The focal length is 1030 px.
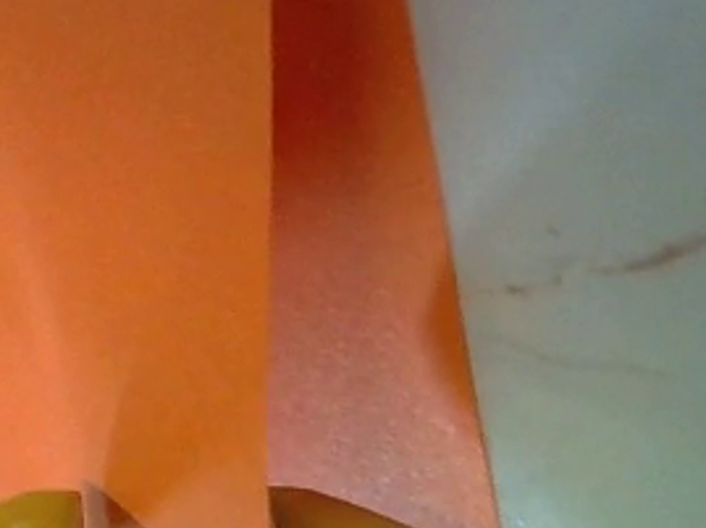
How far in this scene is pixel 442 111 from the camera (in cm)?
6.8

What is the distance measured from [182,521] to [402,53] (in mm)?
54

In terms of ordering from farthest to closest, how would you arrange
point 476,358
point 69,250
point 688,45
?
point 69,250 > point 476,358 > point 688,45

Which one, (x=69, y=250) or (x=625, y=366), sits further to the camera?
(x=69, y=250)

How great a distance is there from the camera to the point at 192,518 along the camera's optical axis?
99 millimetres

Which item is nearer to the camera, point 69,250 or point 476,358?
point 476,358

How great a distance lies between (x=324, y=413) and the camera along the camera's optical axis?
0.308 ft

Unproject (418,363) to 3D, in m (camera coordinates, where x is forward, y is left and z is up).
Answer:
(0.082, -0.005, -0.007)

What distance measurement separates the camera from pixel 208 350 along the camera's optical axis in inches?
3.50

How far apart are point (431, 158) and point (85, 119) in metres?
0.035

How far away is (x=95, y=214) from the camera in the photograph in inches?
3.71

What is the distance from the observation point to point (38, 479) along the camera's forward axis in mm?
128

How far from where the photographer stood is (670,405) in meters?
0.067

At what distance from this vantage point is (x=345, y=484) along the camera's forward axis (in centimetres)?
9.7

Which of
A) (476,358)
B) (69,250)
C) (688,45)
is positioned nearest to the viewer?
(688,45)

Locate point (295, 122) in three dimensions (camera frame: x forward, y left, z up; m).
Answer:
(0.077, 0.004, 0.011)

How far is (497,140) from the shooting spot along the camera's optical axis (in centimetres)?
6.7

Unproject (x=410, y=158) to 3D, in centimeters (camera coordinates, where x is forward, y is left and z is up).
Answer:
(7.2, -0.4, 0.7)

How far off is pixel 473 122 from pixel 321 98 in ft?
0.041

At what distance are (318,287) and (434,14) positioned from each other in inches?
1.10
